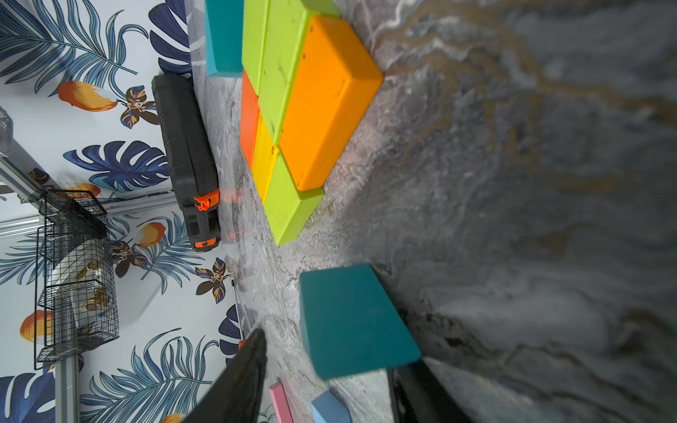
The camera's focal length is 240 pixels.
Query: 2.9 centimetres — is the teal block at (352,323) closer than that to the camera?
Result: No.
Query: Estimate the extra distance from the camera to the spot at (50,403) compared with the spot at (396,315).
Result: ~46.1 centimetres.
Query: What's the depth to the spot at (255,66)?
Result: ~13.0 centimetres.
Query: From the camera, how far is the spot at (538,326)?
Result: ~5.3 centimetres.
Query: Need depth of the spot at (339,170) from the camera.
Result: ~10.9 centimetres.
Query: please estimate depth for the spot at (151,292)
Result: ~70.0 centimetres.
Query: What is the direct line distance between the teal block at (352,323) and the spot at (299,402)?
Result: ~25.4 centimetres.
